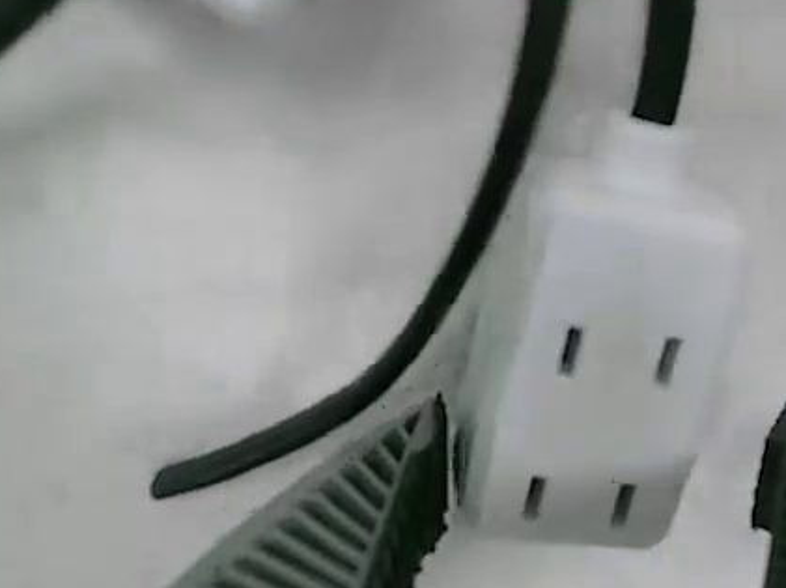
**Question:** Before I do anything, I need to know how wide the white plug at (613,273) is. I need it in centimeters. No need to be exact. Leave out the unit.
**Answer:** 3

